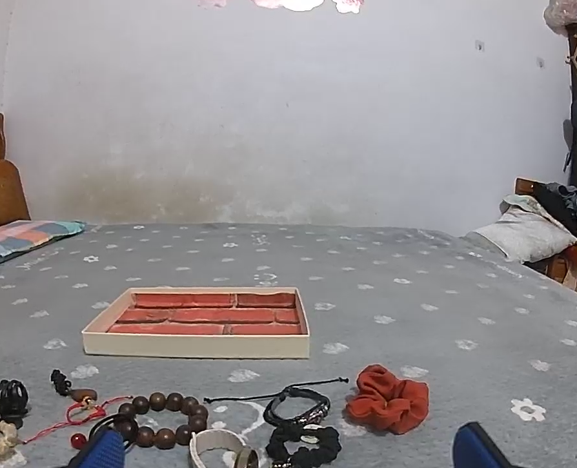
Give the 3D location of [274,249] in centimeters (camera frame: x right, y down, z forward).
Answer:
(-4.4, 5.0, 127.1)

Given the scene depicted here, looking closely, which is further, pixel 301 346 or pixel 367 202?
pixel 367 202

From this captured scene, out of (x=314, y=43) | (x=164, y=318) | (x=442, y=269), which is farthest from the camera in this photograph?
(x=314, y=43)

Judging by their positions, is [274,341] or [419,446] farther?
[274,341]

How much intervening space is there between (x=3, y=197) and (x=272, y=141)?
129.0cm

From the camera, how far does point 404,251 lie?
4.352 feet

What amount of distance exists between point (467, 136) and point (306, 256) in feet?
4.006

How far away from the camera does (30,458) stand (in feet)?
0.871

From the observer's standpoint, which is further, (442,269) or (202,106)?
(202,106)

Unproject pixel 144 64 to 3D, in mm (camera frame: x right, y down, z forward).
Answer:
(-673, -842, 1702)

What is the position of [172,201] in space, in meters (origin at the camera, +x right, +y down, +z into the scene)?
(-0.539, -0.164, 1.815)

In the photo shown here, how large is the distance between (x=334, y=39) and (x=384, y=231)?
953 millimetres

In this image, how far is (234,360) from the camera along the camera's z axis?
51.2 cm

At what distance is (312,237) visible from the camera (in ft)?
4.996

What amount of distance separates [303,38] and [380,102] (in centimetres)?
47.2

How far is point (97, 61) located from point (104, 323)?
5.319ft

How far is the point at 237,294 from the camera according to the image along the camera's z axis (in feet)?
2.450

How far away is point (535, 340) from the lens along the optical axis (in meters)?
0.589

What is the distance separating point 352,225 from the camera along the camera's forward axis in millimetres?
1882

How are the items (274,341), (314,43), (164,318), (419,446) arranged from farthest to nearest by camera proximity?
(314,43), (164,318), (274,341), (419,446)

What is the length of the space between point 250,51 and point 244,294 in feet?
4.572

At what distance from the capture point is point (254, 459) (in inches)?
10.81

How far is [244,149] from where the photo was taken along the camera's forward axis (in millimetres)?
1800
